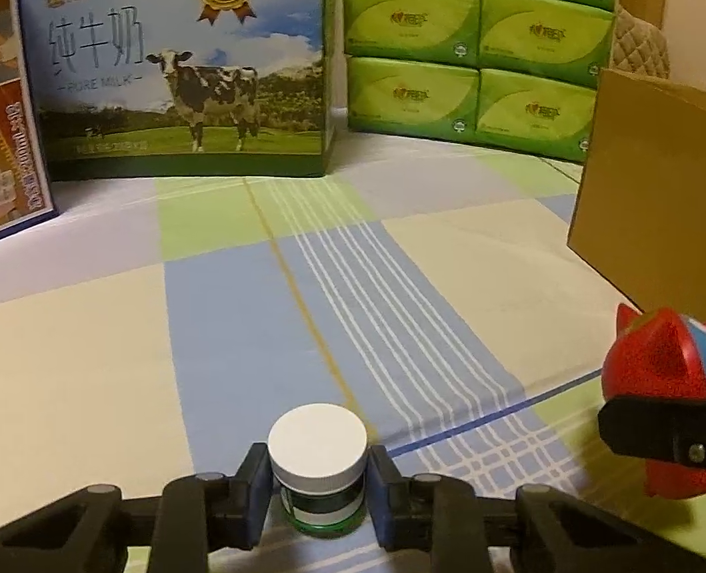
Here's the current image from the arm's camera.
Input: Measure how much further back the spot at (71,145) is relative to the spot at (586,205). Report lengths in millimetres. Number only.
Output: 82
Input: Identify whichever of the spot at (547,265) and the spot at (485,394) lies farther from the camera.
Output: spot at (547,265)
Input: Can you tell how far the spot at (701,572) is from the camera? Report lengths in millimetres. Number only.
Output: 53
